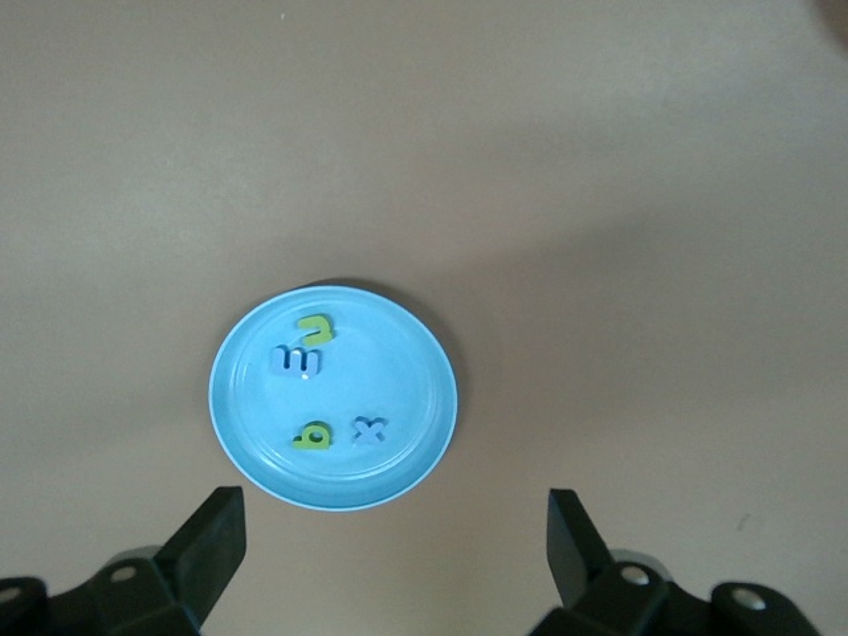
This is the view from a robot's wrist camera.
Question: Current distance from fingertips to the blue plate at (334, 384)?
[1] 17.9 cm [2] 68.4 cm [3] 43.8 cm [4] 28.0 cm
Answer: 4

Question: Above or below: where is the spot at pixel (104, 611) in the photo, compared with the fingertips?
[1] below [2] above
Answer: 1

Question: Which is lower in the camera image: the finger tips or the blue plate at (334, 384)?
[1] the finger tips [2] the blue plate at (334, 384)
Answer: 1

